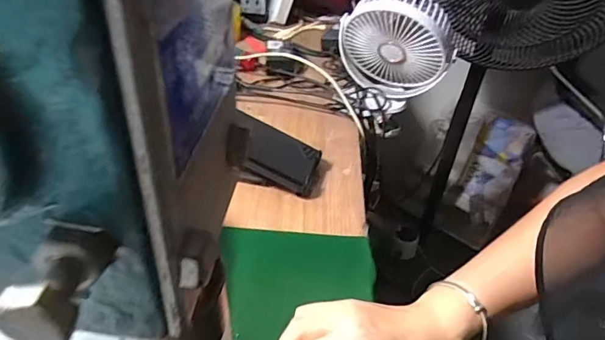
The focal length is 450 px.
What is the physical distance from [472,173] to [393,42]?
0.93 metres

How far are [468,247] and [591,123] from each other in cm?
50.3

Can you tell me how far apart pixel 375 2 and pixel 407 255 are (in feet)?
3.10

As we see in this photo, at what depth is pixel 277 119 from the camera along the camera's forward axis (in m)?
0.65

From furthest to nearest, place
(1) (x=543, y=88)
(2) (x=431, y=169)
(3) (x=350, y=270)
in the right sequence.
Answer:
(2) (x=431, y=169) > (1) (x=543, y=88) > (3) (x=350, y=270)

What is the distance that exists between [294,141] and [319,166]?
4.4 centimetres

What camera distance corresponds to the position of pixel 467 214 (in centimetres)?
143.7

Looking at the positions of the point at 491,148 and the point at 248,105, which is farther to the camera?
the point at 491,148

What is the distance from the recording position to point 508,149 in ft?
4.39

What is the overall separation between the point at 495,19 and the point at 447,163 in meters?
0.59

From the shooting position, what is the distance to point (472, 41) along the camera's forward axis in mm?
1001

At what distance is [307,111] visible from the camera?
0.66 meters

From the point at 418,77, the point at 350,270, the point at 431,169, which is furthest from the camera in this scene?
the point at 431,169

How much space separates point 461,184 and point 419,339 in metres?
1.27

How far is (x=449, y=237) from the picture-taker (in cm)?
142.1

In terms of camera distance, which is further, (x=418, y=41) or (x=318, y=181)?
(x=418, y=41)

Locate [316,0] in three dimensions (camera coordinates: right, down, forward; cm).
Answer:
(3.0, -35.6, 94.9)

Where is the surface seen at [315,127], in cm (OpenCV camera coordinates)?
(1.7, -6.0, 63.0)

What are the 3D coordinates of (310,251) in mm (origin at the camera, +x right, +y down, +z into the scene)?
(7, 80, 443)

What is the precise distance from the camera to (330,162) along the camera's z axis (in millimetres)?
561

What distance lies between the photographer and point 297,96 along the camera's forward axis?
67.1 cm

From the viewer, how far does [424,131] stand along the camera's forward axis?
58.84 inches

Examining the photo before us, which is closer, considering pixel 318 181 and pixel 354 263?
pixel 354 263
